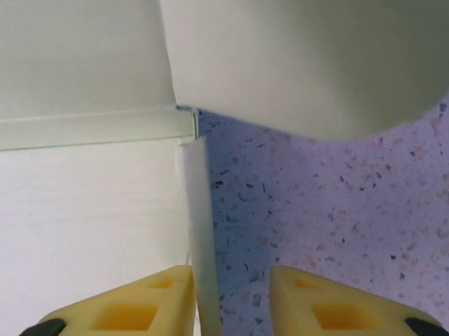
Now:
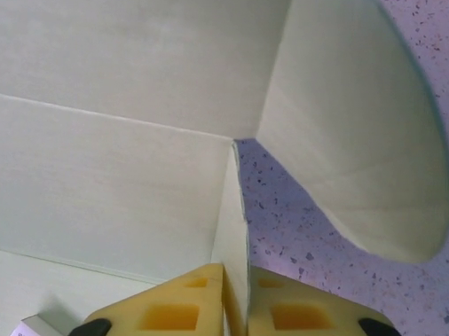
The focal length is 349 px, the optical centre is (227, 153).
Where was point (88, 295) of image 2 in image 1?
[129, 156]
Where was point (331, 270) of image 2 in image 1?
out of view
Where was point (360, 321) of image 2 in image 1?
on the gripper
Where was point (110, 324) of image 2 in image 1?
on the gripper
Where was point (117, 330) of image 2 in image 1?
on the gripper
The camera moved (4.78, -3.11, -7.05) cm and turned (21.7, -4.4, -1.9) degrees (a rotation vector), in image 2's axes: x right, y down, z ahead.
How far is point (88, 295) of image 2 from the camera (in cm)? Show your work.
In image 1: (129, 156)
Lens distortion: small
With the camera's turn undone = (129, 156) rotated by (-21.7, 4.4, 1.9) degrees = (149, 291)
Shift in x = 149 - 88 = 61 px
Pixels from centre = 149 - 227 = -78 px
Depth = (focal length × move right - pixels from centre × move ahead) / shift = (349 × 4.78 - (-78) × (-7.05)) / 61 = (1668.22 - 549.9) / 61 = 1118.32 / 61 = 18.3 cm
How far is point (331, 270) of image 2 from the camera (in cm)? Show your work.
In image 1: out of view, so can't triangulate
Depth by eye ≈ 18.7 cm
